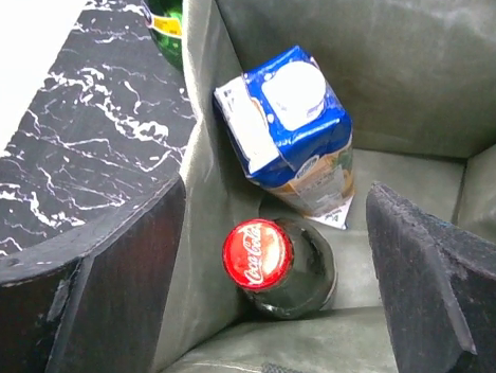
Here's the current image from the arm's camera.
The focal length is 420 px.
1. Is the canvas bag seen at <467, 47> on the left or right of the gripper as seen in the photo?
right
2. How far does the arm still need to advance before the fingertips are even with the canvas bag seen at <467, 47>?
12.0 centimetres
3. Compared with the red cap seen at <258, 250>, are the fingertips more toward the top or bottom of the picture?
top
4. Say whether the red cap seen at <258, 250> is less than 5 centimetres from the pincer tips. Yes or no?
yes
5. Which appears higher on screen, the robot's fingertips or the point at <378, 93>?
the point at <378, 93>
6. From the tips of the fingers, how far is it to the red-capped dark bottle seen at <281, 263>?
2.9 centimetres
